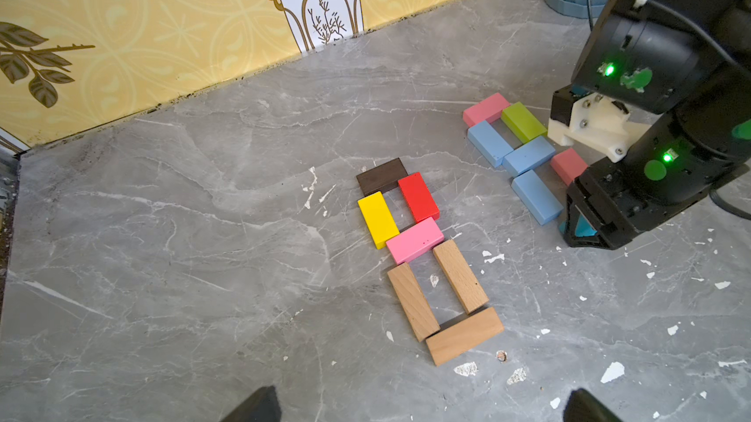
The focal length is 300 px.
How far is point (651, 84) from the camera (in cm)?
16.5
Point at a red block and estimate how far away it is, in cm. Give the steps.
Pixel: (412, 186)
Edges: (408, 176), (428, 217)
Size in pixels = √((428 - 408)² + (217 - 176)²) = 46 px
True size ≈ 5.7 cm
Distance = focal length · true size / size in pixels = 300 · 5.7 / 46 = 37.2 cm
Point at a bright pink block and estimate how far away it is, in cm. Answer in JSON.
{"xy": [568, 164], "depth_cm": 35.8}
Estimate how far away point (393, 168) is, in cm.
36.9
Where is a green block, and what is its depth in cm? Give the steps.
Pixel: (518, 118)
Edges: (507, 107), (536, 137)
Size in pixels = √((536 - 507)² + (137 - 107)²) = 42 px
True size ≈ 5.6 cm
Distance = focal length · true size / size in pixels = 300 · 5.6 / 42 = 40.0 cm
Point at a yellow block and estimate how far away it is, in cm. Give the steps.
Pixel: (374, 208)
Edges: (369, 195), (387, 239)
Size in pixels = √((387 - 369)² + (239 - 195)²) = 48 px
True size ≈ 5.6 cm
Distance = focal length · true size / size in pixels = 300 · 5.6 / 48 = 35.0 cm
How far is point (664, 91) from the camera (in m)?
0.17
